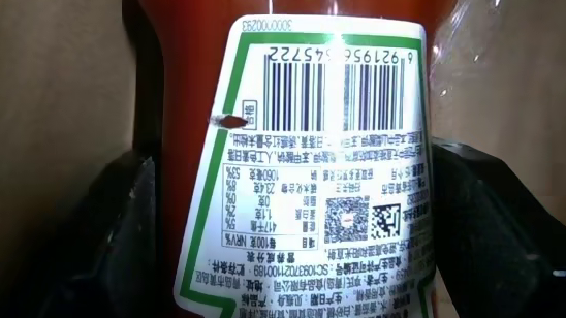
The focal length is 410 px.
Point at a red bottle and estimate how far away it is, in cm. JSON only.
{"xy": [295, 72], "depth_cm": 6.6}
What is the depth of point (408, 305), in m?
0.073
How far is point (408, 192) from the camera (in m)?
0.073
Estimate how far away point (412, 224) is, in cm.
7.3
